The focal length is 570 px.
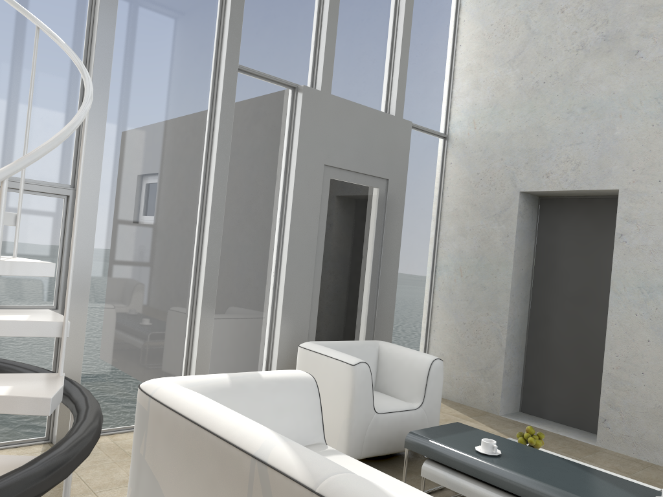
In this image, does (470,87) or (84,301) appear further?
(470,87)

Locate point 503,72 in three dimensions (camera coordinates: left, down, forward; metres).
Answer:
(-1.68, -1.72, 5.60)

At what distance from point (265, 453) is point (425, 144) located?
4544 millimetres

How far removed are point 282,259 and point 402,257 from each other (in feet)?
4.98

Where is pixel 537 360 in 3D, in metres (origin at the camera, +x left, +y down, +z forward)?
(-1.96, 1.07, 5.48)

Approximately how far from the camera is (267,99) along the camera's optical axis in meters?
4.58

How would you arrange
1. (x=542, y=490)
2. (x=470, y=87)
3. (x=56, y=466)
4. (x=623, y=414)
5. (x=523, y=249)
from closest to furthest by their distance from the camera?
(x=56, y=466)
(x=542, y=490)
(x=623, y=414)
(x=523, y=249)
(x=470, y=87)

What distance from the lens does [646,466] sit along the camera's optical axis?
4256 mm

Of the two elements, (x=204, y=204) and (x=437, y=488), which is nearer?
(x=437, y=488)

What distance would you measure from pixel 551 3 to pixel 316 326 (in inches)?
143

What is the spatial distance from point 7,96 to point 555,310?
186 inches

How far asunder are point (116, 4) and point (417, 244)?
11.5 ft

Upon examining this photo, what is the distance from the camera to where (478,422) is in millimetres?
5048

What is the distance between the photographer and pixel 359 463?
8.87 ft

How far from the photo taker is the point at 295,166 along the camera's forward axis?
15.3 ft

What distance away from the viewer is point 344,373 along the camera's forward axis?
361 centimetres

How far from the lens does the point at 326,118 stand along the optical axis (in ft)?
15.9

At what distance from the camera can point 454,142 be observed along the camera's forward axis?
5.98m

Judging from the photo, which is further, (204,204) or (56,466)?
(204,204)

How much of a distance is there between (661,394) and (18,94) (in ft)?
16.1

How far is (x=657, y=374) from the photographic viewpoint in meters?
4.37

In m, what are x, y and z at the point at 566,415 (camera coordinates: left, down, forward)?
(-2.14, 1.52, 5.23)

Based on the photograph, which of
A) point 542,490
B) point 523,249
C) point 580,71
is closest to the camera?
point 542,490
